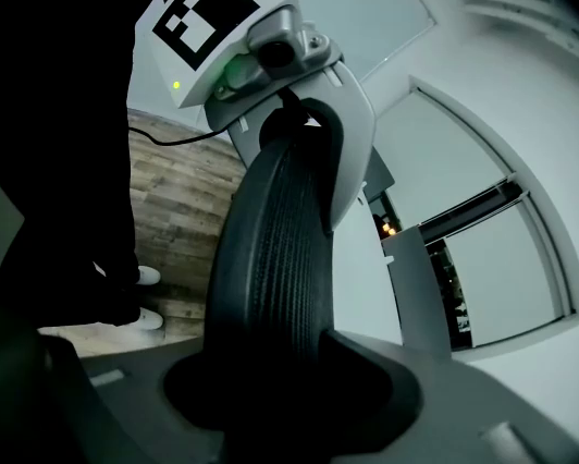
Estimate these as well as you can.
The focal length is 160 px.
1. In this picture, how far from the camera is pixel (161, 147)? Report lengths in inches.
Roughly 48.0 in
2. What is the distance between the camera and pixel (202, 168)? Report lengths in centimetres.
Roughly 142.6 cm
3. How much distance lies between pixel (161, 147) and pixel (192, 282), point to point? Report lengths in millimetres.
Roughly 1258 mm
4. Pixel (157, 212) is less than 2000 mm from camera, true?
Yes
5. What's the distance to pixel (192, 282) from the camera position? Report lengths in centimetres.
Roughly 98.7 cm
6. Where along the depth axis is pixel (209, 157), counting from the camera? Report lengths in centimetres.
Roughly 152.5 cm
